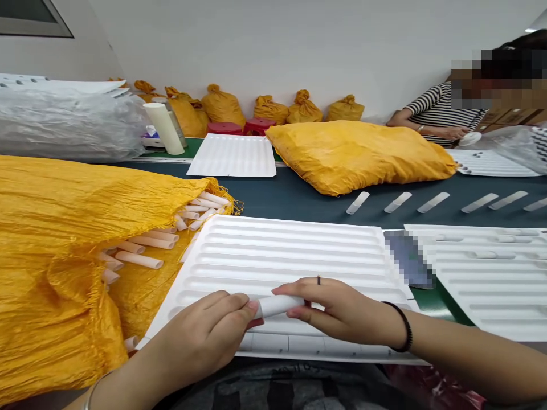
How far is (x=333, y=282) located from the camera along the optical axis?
21.5 centimetres

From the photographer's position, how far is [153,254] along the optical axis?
0.394 meters

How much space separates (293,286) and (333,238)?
0.787 feet

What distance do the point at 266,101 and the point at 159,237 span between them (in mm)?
2225

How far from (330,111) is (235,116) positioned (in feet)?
3.607

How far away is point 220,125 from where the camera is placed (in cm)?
164.7

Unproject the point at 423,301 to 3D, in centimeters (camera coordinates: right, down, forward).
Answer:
(31.4, 26.9, 36.3)

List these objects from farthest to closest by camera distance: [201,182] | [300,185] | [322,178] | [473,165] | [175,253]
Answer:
[473,165] > [300,185] > [322,178] > [201,182] > [175,253]

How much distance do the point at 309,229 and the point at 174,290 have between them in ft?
1.015

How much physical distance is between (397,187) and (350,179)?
278 mm

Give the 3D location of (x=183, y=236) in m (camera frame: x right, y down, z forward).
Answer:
(-0.215, 0.100, 0.430)

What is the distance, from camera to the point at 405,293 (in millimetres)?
328

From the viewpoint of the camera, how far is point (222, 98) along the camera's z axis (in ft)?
6.135

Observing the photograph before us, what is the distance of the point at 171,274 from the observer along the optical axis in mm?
361

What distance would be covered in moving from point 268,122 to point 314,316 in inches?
83.16

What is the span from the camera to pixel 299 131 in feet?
2.070

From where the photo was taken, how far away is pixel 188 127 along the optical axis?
166.3cm

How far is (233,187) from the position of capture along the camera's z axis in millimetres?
599

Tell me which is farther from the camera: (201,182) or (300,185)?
(300,185)

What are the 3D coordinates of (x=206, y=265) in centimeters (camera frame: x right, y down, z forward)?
(-13.1, 15.7, 35.1)

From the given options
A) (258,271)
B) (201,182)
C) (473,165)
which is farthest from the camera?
(473,165)

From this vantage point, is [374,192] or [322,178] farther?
[374,192]

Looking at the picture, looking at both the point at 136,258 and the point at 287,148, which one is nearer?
the point at 136,258
